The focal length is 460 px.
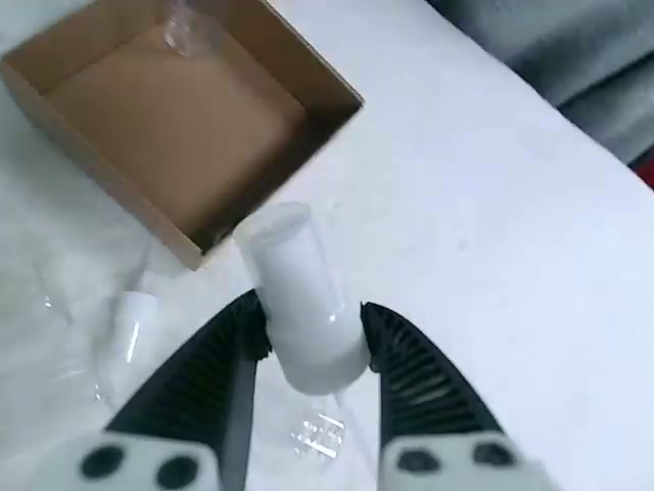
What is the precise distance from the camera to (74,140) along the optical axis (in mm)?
274

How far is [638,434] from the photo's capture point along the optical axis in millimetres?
436

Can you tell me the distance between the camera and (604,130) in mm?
519

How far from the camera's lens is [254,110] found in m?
0.370

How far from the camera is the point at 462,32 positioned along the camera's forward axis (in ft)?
1.559

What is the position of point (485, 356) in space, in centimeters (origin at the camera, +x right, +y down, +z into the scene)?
(12.8, 9.4, 39.2)

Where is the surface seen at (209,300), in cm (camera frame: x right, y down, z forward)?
(-8.9, 3.8, 32.6)

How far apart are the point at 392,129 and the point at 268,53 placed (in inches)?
5.01

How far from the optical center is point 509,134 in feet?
1.530

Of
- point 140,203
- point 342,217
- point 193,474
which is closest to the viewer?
point 193,474

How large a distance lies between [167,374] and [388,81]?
38.7cm

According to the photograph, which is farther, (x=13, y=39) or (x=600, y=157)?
(x=600, y=157)

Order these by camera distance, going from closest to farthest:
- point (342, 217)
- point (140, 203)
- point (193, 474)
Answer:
point (193, 474), point (140, 203), point (342, 217)

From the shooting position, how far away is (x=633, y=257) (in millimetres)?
487

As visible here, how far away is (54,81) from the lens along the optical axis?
0.311 meters

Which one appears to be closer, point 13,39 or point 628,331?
point 13,39

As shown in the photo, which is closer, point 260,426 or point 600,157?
point 260,426

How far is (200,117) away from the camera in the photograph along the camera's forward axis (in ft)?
1.156

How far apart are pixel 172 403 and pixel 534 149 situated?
0.469 meters

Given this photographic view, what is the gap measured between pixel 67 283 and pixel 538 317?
379mm

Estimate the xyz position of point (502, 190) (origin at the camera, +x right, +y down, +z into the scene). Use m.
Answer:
(0.160, -0.053, 0.445)

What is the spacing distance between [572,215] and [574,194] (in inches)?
0.98

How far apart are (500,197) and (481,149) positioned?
1.98 inches
